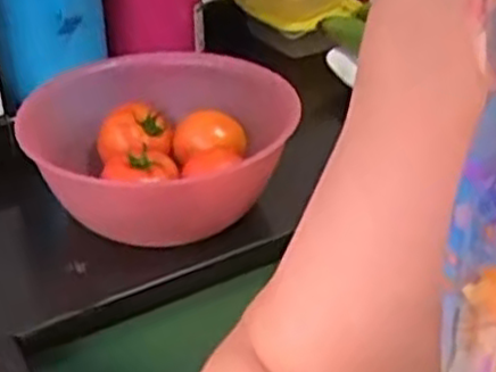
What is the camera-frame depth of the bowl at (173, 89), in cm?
74.3
